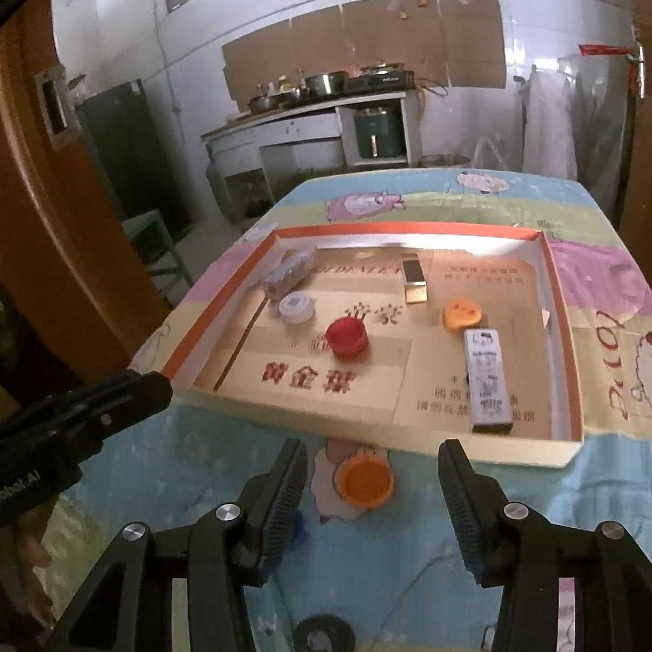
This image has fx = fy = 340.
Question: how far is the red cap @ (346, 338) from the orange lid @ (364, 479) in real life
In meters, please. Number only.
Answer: 0.11

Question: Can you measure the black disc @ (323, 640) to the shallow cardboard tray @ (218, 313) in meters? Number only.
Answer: 0.28

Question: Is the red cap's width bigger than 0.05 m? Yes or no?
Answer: No.

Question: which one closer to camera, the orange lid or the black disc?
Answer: black disc

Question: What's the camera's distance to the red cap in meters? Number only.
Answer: 0.25

